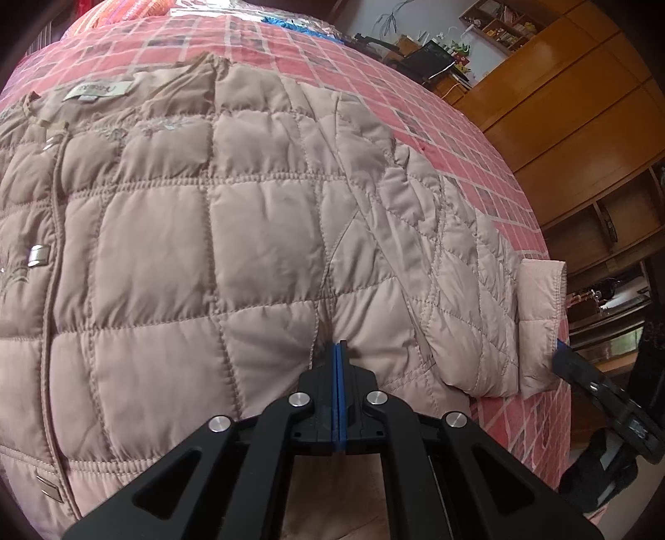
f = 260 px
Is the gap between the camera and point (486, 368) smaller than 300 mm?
Yes.
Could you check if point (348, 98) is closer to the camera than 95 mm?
No.
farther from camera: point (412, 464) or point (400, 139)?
Point (400, 139).
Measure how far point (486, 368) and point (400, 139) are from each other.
209 mm.
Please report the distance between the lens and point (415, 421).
65 mm.
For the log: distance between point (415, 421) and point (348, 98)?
239 mm.
